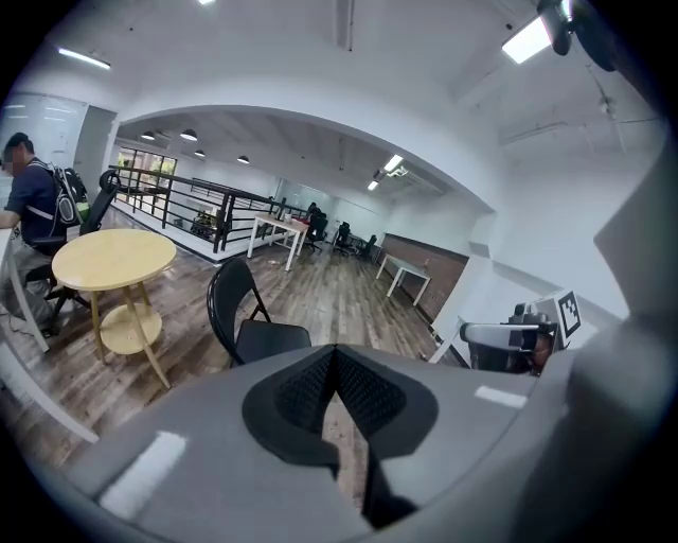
For this image, determine the depth of point (325, 205). Use meters.
5.63 m

Give the depth of point (353, 288) relative to the camera. Use meters.
3.03 m

is point (415, 142) further away than 1 m from cam
Write 1 for yes and 0 for no.
1

Looking at this photo, is point (432, 188) or point (436, 319) farther from where the picture was taken?
Point (432, 188)

Can you estimate how far point (432, 188) is from point (353, 288)? Use meters.
3.24 m

What's the z-distance of point (382, 276) from the camera? Use meters.
5.04 m

Tell me the distance between the camera and point (355, 333). Use meters.
1.75 m

Estimate the distance that separates point (436, 319) and point (325, 205). Use meters.
5.00 m

